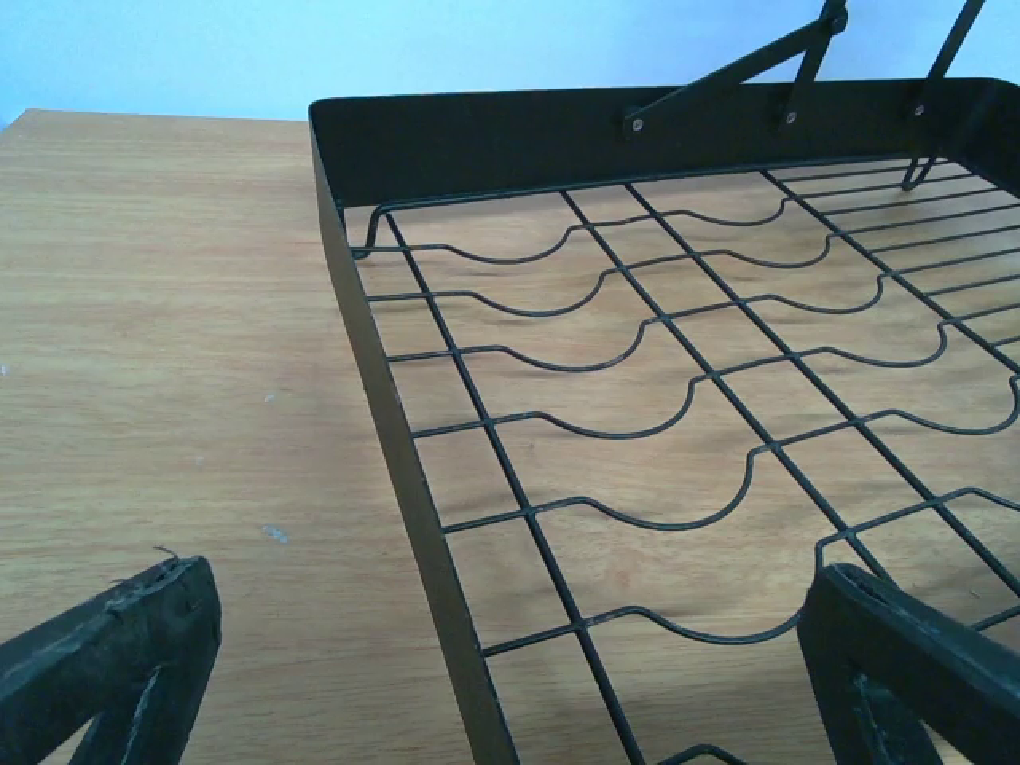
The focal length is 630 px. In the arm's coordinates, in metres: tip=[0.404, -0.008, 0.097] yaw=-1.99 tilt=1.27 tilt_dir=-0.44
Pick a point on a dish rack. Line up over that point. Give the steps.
Dish rack: pixel (402, 152)
Spot straight below the gripper: (480, 753)
Gap right in the image ≈ -0.049 m
Gap up in the image ≈ 0.225 m
Image right, in the arm's axes = (cos(yaw), sin(yaw)) = (cos(-1.99), sin(-1.99)) = (-0.407, -0.913)
Image up, in the arm's axes = (-sin(yaw), cos(yaw)) = (0.913, -0.407)
Move = gap right * image right + gap up * image up = -0.049 * (-0.407, -0.913) + 0.225 * (0.913, -0.407) = (0.225, -0.047) m
Target = tip + move = (0.404, -0.008) + (0.225, -0.047) = (0.629, -0.055) m
Distance to move = sqrt(0.225^2 + (-0.047)^2) = 0.230 m
Already lined up (within 0.02 m)? 0.230 >= 0.02, so no
